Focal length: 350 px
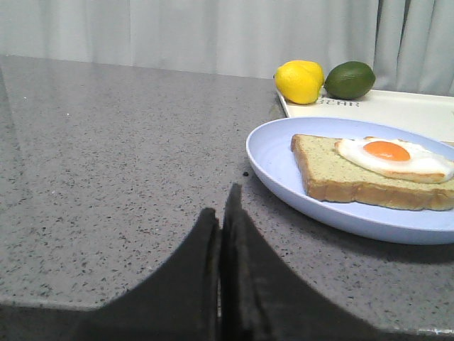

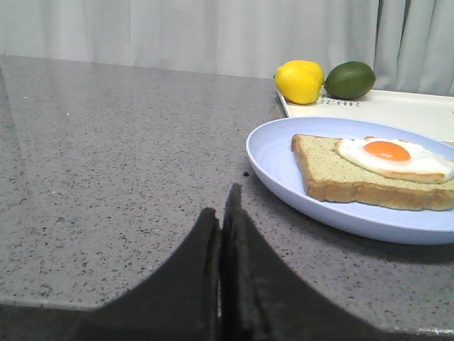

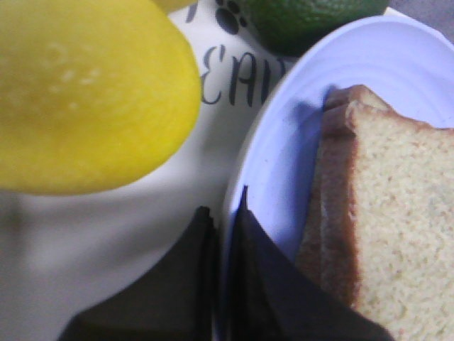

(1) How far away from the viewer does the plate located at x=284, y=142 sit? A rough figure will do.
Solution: about 7 inches
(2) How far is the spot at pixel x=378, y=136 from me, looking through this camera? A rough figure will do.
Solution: about 6 inches
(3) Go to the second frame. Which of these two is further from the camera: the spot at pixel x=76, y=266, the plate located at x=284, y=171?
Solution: the plate located at x=284, y=171
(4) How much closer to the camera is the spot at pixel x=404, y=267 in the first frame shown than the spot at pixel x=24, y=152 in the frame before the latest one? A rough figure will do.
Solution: 4 inches
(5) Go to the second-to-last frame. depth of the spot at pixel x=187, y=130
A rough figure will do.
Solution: about 17 inches
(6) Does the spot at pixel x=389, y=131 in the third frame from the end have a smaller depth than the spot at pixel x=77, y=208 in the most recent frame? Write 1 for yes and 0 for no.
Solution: 0
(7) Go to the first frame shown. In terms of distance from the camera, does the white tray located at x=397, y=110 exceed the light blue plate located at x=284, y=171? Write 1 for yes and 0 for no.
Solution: 1
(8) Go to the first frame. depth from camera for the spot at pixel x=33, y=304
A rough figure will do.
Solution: about 7 inches
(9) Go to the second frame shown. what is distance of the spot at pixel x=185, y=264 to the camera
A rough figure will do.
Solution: about 3 inches
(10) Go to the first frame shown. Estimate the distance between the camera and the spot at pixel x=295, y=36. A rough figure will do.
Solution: about 29 inches
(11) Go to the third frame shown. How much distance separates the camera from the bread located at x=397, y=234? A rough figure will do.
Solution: about 6 inches
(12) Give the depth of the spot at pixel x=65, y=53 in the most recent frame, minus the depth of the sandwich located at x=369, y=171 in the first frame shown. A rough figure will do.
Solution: -9 inches
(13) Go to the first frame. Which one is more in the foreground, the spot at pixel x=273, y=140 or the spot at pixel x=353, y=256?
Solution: the spot at pixel x=353, y=256
